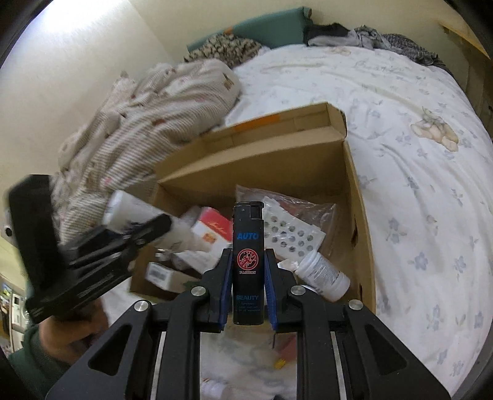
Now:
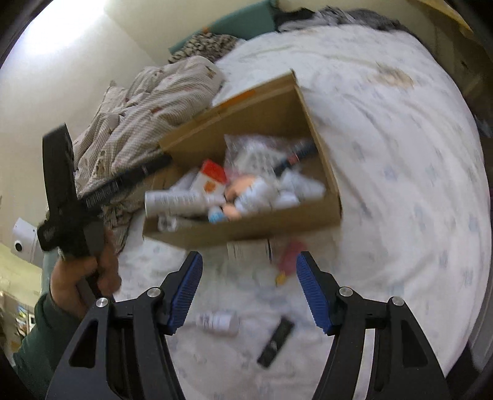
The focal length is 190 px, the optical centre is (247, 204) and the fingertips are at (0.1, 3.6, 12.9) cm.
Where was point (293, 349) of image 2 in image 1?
out of view
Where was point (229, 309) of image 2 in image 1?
[221, 378]
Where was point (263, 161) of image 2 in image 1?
[278, 230]
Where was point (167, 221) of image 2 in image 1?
[158, 273]
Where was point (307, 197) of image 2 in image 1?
[326, 290]
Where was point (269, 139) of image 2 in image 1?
[291, 201]
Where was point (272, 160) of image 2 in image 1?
[290, 231]
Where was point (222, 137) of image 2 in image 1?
[232, 185]
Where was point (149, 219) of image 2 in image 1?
[139, 267]
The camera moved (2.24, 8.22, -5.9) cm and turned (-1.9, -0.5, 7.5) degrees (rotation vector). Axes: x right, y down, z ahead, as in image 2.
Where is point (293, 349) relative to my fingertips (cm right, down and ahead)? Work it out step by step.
Match in image 1: out of view, so can't triangulate
Depth ~ 18.0 cm
Right of the camera ~ 5.6 cm
Down from the camera ~ 17.9 cm
Offset = (right, down, depth) - fingertips = (5.6, 17.9, 18.0) - (0.1, 3.6, 12.9) = (5.5, 14.3, 5.1) cm
If I closed now, would that point be between the fingertips? no
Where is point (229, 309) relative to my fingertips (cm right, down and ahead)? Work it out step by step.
Match in image 1: (221, 378)
Lens distortion: too large to triangulate
Depth ~ 24.5 cm
Right of the camera ~ -2.7 cm
Down from the camera ~ 15.2 cm
Offset = (right, down, depth) - fingertips = (-2.7, 15.2, 24.5) - (0.1, 3.6, 12.9) = (-2.8, 11.6, 11.6) cm
If I closed now, would that point be between the fingertips? no
